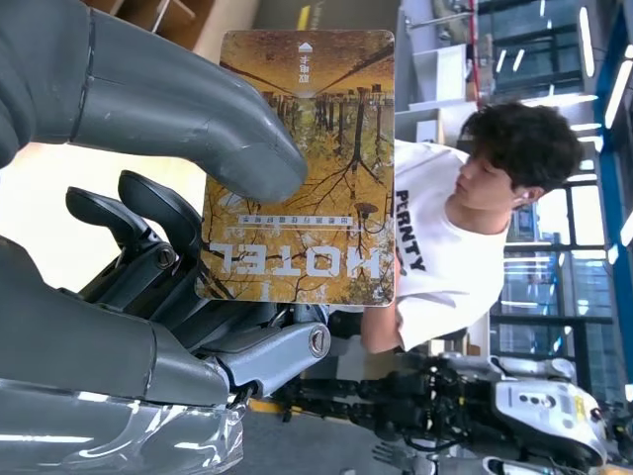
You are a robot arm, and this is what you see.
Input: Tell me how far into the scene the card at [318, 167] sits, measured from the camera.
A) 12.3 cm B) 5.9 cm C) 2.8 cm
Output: A)
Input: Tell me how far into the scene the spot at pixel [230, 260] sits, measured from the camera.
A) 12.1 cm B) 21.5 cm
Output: A)
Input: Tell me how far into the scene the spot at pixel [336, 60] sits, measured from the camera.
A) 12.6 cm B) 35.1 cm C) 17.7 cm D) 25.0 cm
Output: A)
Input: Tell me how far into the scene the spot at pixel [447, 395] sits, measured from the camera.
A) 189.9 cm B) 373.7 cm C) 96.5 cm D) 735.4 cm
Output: A)
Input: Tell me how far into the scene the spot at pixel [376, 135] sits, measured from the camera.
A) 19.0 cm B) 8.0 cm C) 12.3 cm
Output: C)
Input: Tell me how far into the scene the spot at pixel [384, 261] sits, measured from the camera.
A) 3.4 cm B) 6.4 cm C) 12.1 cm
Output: C)
